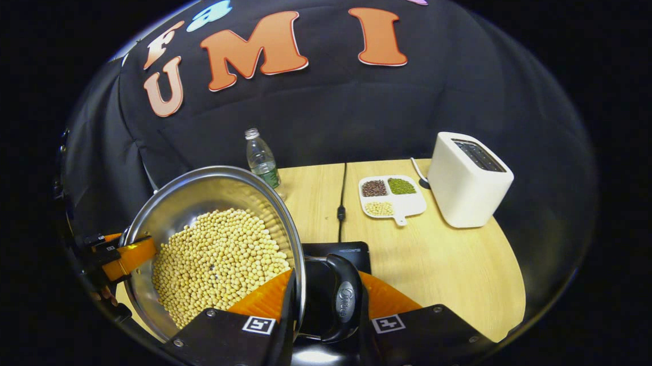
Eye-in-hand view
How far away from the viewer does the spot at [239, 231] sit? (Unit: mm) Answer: 201
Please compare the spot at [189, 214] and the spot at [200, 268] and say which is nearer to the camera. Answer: spot at [200, 268]
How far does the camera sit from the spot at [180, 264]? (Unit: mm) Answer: 164
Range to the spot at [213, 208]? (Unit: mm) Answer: 222
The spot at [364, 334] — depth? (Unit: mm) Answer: 55
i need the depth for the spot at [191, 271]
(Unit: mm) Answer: 160
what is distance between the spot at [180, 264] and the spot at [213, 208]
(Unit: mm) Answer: 102
